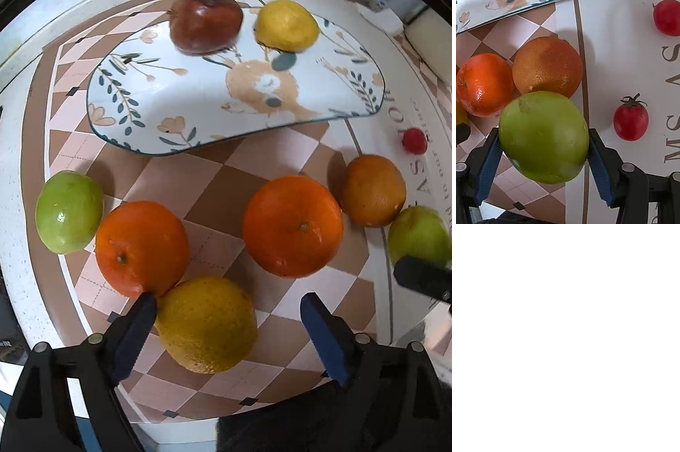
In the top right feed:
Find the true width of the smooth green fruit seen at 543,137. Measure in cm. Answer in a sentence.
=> Measured across, the smooth green fruit seen at 543,137 comes to 5.0 cm.
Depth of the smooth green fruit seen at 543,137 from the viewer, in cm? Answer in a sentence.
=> From where the picture was taken, the smooth green fruit seen at 543,137 is about 8.6 cm away.
